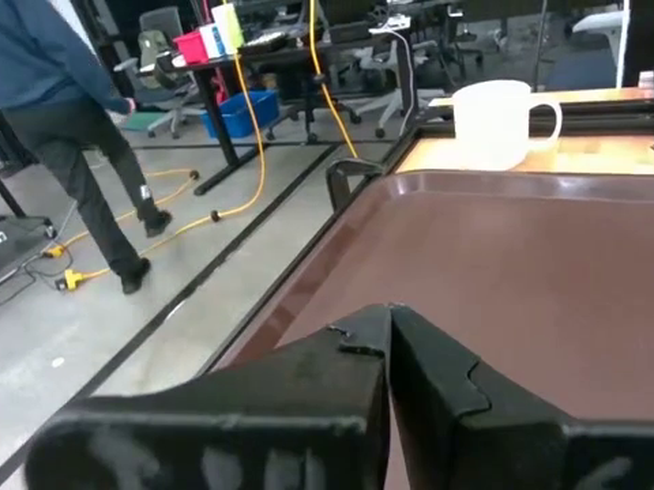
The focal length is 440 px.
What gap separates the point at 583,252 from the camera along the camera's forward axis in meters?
0.386

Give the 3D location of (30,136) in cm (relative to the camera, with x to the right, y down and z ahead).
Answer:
(-110.1, -40.2, 164.7)

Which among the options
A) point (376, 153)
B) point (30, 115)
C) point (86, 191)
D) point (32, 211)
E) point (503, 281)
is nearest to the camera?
point (503, 281)

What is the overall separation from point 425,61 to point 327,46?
1.509 m

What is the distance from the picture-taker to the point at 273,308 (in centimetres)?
39.4

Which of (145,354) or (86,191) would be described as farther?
(86,191)

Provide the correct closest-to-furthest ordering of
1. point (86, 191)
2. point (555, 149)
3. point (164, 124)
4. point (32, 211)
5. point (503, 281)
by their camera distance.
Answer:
point (503, 281) → point (555, 149) → point (86, 191) → point (32, 211) → point (164, 124)

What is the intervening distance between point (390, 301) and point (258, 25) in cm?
271.8

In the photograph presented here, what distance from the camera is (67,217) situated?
9.731ft

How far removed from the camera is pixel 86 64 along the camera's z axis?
61.80 inches

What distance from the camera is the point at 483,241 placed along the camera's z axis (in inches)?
17.01

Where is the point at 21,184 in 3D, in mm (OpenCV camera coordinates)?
(-2607, -516, 3773)

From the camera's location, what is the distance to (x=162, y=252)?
7.485 ft

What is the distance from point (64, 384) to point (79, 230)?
139.7 centimetres

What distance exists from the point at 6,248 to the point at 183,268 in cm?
146.2

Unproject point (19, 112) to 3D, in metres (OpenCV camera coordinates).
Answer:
(-1.095, -0.473, 1.579)

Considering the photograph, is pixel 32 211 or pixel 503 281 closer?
pixel 503 281

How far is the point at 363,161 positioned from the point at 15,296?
236.8 centimetres

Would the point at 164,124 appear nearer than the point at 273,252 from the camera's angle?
No

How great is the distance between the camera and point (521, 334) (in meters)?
0.330

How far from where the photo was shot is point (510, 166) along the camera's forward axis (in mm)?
548

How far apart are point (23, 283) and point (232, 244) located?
117.6 cm

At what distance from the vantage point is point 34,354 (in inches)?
71.53
